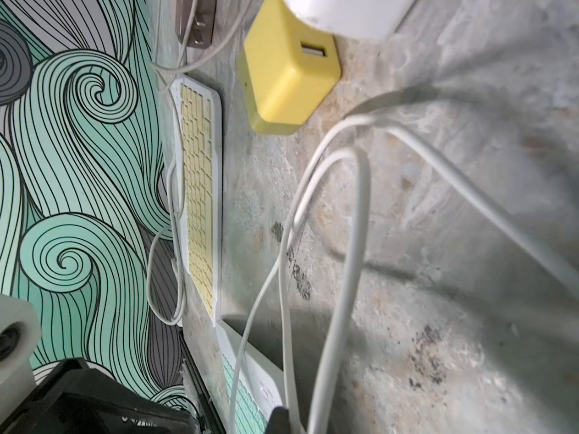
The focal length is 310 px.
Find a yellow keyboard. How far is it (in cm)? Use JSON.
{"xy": [195, 111], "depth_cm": 29.3}
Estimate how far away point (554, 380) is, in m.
0.078
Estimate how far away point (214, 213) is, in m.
0.302
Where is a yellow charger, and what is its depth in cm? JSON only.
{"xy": [287, 59], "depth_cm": 11.7}
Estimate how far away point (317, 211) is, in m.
0.153
